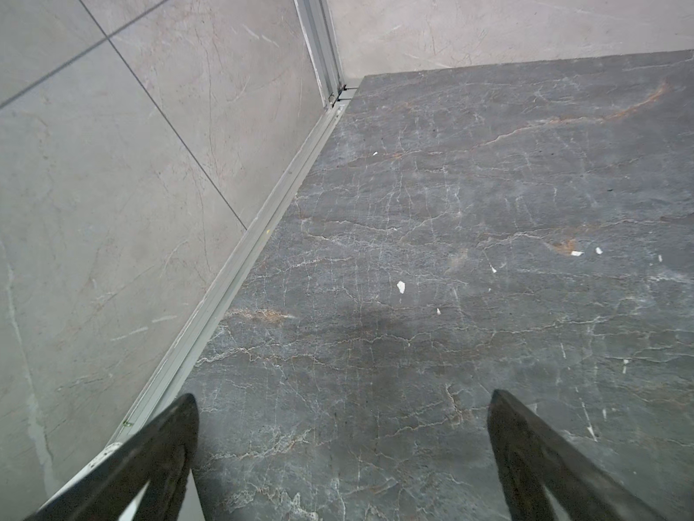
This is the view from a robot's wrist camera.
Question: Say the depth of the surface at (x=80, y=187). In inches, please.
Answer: Depth: 8.8 in.

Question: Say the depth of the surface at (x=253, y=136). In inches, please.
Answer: Depth: 14.8 in.

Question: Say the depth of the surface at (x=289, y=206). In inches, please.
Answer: Depth: 12.9 in.

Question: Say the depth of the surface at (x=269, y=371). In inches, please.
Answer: Depth: 9.0 in.

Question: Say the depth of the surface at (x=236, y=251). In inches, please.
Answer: Depth: 14.9 in.

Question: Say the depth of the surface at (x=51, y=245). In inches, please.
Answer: Depth: 8.5 in.

